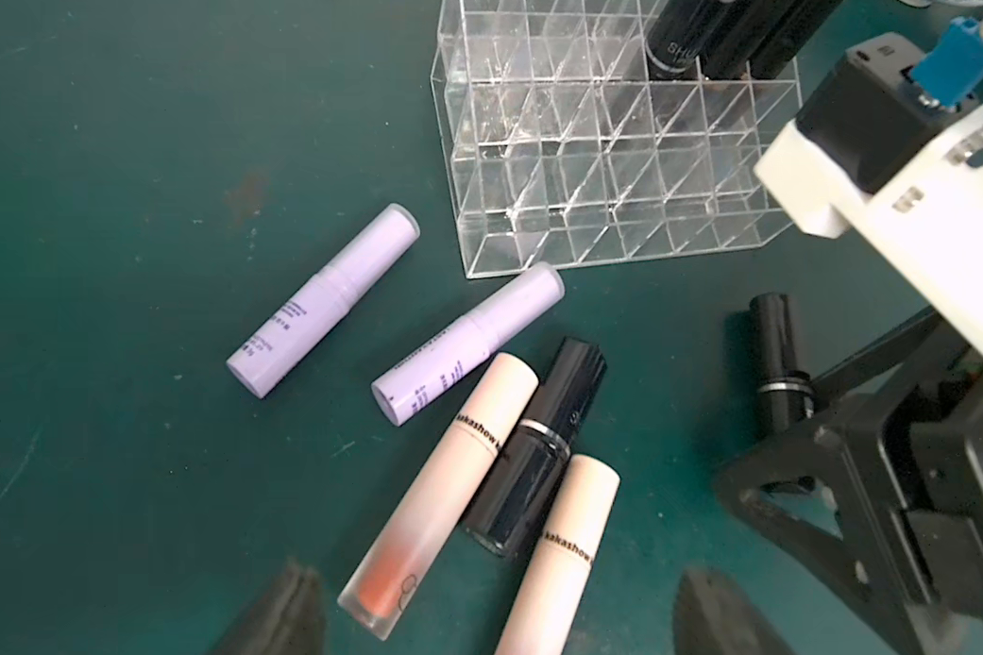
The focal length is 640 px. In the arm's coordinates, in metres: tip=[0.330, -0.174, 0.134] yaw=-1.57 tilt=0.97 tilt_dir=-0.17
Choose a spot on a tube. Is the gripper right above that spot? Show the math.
Tube: at (375, 596)
Going straight down, the gripper lands at: (410, 603)
Error right in the image ≈ -0.011 m
Error up in the image ≈ 0.002 m
Image right, in the arm's axes = (cos(yaw), sin(yaw)) = (cos(-1.57), sin(-1.57)) = (0.001, -1.000)
Image up, in the arm's axes = (-sin(yaw), cos(yaw)) = (1.000, 0.001)
Move = error right × image right + error up × image up = -0.011 × (0.001, -1.000) + 0.002 × (1.000, 0.001) = (0.002, 0.011) m
New position = tip + move = (0.330, -0.174) + (0.002, 0.011) = (0.332, -0.163) m
Length of the move = √(0.002² + 0.011²) = 0.011 m
Lined up (within 0.02 m)? 0.011 < 0.02, so yes
